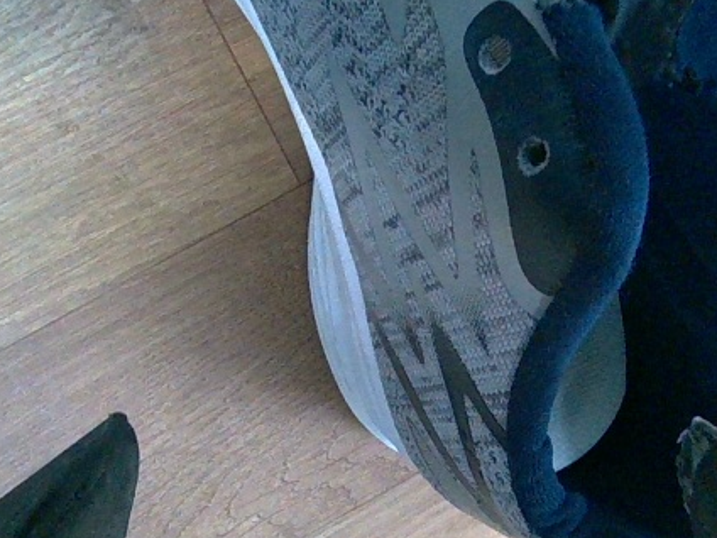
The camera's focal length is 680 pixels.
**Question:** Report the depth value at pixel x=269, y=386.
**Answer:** It's roughly 203 mm from the lens.

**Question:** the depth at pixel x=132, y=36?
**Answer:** 170 mm from the camera.

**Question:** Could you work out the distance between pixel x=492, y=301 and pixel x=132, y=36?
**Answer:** 123 mm or so.

